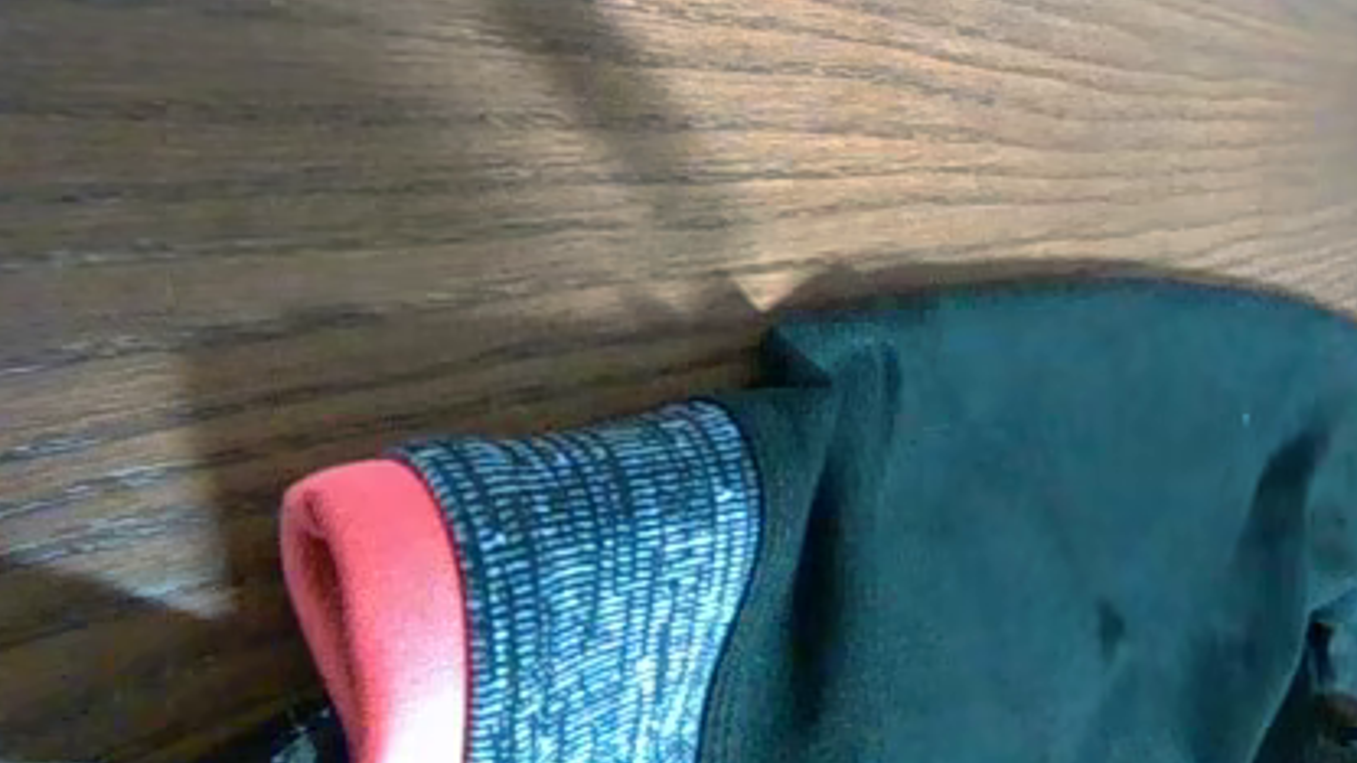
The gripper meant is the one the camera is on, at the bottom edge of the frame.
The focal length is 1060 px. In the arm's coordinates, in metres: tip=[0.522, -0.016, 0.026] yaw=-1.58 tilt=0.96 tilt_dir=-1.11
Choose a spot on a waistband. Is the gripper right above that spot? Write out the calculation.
Waistband: at (579, 670)
Where the gripper would land: (663, 707)
Offset right in the picture ≈ -0.011 m
Offset up in the picture ≈ 0.007 m
Picture right, in the arm's axes = (cos(yaw), sin(yaw)) = (cos(-1.58), sin(-1.58)) = (-0.009, -1.000)
Picture up, in the arm's axes = (-sin(yaw), cos(yaw)) = (1.000, -0.009)
Move = offset right × picture right + offset up × picture up = -0.011 × (-0.009, -1.000) + 0.007 × (1.000, -0.009) = (0.007, 0.011) m
Goal = tip + move = (0.522, -0.016) + (0.007, 0.011) = (0.529, -0.005) m
Length of the move = √(0.007² + 0.011²) = 0.013 m
Lined up (within 0.02 m)? 0.013 < 0.02, so yes
